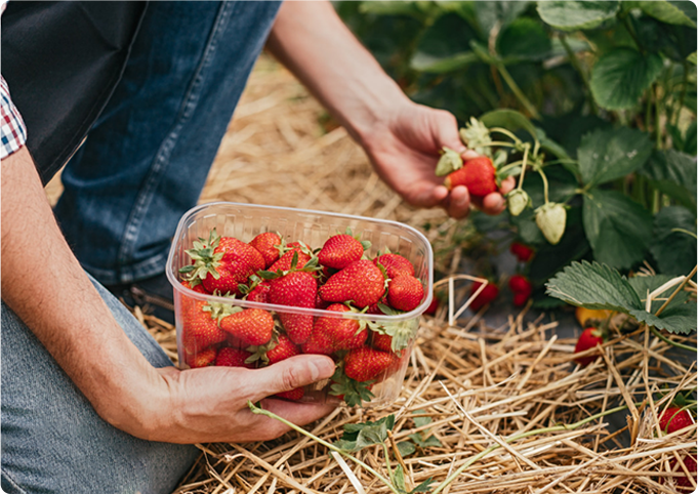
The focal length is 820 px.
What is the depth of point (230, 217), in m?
0.636
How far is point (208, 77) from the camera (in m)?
0.681
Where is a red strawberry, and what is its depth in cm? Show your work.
Position in the image: (296, 298)
Opposite edges: (292, 272), (299, 343)
Span in the image = sqrt((299 - 292)**2 + (343 - 272)**2) = 71 px
Actual span ~ 4.7 cm
Distance = focal length * actual span / span in the image = 820 * 4.7 / 71 = 54.3 cm
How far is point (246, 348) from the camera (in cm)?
54.2
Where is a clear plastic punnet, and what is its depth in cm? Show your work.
Position in the image: (315, 239)
Opposite edges: (171, 251), (417, 325)
Span in the image = sqrt((417 - 171)**2 + (325 - 251)**2) = 257 px
Actual span ~ 19.3 cm
Distance = focal length * actual span / span in the image = 820 * 19.3 / 257 = 61.6 cm
